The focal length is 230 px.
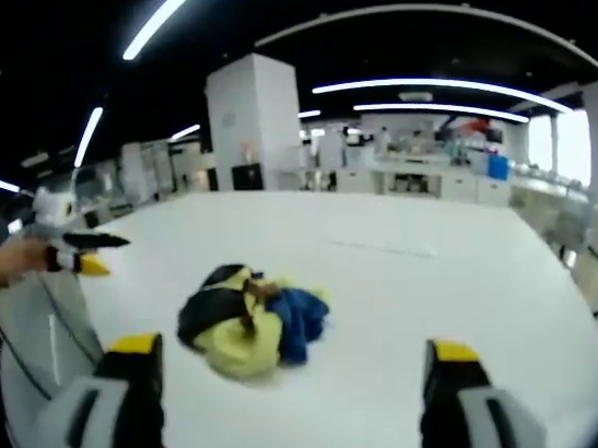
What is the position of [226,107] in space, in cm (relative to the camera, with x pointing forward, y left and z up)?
(290.3, 102.3, 169.9)

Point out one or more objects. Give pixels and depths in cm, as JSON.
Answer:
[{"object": "template", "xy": [379, 246], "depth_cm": 57.0}]

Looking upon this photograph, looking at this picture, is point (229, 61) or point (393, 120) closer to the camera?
point (229, 61)

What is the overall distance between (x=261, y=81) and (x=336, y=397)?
3330mm

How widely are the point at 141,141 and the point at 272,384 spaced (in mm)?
6516

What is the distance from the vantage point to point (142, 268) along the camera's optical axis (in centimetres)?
55.1

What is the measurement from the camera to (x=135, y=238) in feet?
2.720

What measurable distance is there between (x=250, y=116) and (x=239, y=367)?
306.5 cm

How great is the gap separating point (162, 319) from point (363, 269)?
0.419 meters

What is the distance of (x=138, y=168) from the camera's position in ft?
15.775

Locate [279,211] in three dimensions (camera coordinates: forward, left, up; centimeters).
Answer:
(97.9, 8.4, 5.3)

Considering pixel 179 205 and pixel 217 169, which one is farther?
pixel 217 169

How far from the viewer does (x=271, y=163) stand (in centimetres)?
301.9

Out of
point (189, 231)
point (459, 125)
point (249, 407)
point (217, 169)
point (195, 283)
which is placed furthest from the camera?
point (459, 125)

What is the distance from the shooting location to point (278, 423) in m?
0.174

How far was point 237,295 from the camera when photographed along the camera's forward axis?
1.067 feet

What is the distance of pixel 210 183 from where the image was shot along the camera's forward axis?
3.707 m

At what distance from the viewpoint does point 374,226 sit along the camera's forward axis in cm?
70.7
